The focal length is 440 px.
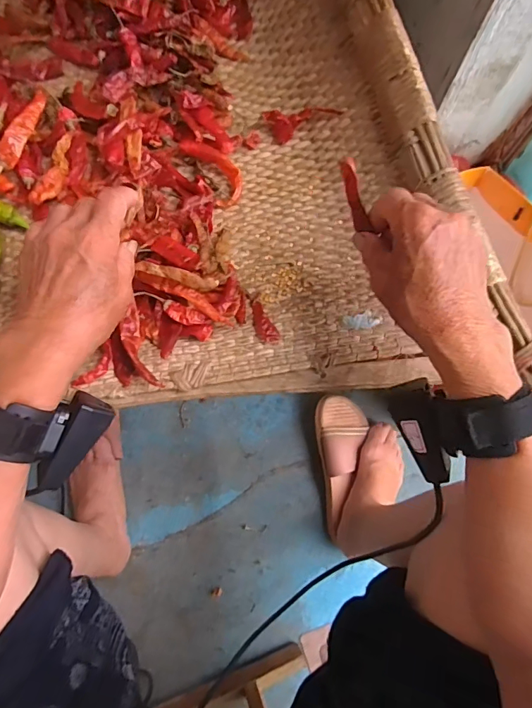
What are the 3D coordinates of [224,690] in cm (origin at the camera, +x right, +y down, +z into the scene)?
(-6.2, 49.6, 64.4)

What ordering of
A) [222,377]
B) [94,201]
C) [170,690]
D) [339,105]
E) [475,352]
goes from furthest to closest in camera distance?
[170,690], [339,105], [222,377], [94,201], [475,352]

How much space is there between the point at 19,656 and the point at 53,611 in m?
0.036

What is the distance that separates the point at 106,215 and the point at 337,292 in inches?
8.25

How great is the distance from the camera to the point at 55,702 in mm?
323

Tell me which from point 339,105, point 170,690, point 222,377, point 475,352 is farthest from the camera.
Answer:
point 170,690

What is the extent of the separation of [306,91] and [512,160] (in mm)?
610

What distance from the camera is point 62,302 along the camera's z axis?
284 mm

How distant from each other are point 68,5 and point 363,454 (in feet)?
2.321

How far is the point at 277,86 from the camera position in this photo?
0.491 metres

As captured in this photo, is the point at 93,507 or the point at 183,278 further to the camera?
the point at 93,507

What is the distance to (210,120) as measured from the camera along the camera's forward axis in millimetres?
449

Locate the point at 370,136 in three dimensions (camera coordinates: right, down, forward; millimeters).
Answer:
(101, -211, 432)

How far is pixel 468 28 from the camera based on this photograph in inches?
24.50

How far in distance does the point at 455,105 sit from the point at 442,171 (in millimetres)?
454

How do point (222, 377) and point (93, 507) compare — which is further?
point (93, 507)

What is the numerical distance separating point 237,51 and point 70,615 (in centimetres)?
59.8

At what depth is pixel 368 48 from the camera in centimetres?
41.9

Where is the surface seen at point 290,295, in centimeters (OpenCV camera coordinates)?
(2.2, -5.4, 41.0)

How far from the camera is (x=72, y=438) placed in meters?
0.314

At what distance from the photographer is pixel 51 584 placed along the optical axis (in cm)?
33.9

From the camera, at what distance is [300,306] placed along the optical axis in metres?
0.405

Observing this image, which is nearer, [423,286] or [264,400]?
[423,286]
